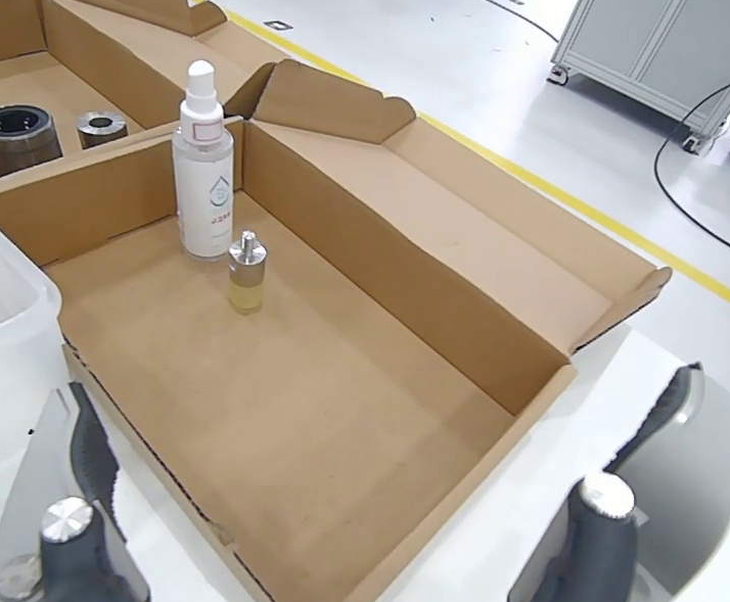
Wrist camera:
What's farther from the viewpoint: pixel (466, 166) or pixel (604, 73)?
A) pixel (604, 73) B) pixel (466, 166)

A

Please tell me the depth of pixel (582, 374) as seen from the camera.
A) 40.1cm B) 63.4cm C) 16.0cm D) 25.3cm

A

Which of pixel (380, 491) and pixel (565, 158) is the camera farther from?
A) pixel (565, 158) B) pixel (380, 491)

A

